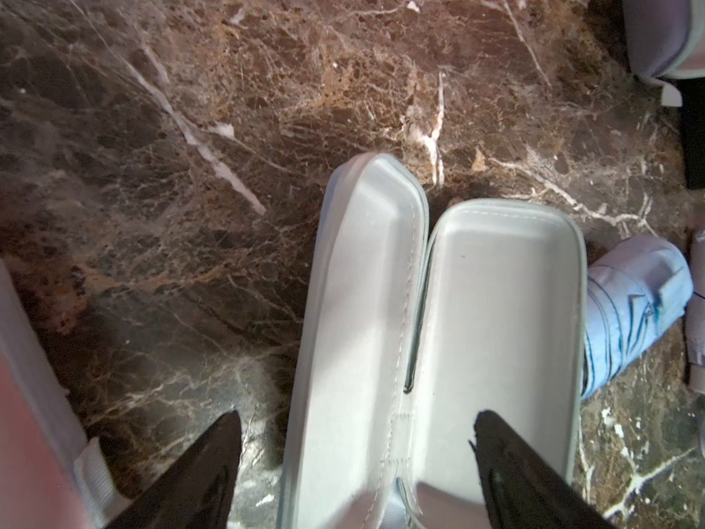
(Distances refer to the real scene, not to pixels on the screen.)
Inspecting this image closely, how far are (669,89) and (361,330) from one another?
0.342m

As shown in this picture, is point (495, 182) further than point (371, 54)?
Yes

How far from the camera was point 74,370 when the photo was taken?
0.125 meters

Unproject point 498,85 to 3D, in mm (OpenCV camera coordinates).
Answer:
(106, -122, 211)

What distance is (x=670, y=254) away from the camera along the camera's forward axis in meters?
0.215

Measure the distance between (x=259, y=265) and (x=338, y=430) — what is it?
0.293 ft

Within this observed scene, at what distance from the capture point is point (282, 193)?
0.156 metres

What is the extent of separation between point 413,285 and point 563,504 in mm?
111

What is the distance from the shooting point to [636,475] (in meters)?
0.268

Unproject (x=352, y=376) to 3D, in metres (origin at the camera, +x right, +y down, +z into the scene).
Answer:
(0.000, 0.055, 0.159)

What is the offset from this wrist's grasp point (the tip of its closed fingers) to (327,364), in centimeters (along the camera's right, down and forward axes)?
(-1.3, -0.2, 5.1)

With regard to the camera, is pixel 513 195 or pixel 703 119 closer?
pixel 513 195

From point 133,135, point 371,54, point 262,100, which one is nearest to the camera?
point 133,135

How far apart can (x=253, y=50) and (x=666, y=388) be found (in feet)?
1.426

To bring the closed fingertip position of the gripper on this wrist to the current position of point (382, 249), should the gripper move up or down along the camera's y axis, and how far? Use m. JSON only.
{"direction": "up", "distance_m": 0.056}

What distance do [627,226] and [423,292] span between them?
0.228 metres

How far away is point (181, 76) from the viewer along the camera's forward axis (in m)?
0.139

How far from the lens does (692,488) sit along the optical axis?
301mm

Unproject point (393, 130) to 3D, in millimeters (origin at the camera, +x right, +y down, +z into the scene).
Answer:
(25, -77, 180)

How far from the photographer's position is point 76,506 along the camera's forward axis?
96 mm

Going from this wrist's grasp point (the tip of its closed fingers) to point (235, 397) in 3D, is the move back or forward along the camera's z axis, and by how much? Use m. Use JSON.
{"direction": "forward", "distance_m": 0.051}

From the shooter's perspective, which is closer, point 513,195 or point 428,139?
point 428,139

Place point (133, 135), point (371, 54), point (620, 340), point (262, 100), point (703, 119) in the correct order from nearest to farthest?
1. point (133, 135)
2. point (262, 100)
3. point (371, 54)
4. point (620, 340)
5. point (703, 119)

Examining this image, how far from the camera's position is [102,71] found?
12.8cm

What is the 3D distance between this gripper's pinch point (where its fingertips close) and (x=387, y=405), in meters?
0.081

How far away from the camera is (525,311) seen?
0.169 m
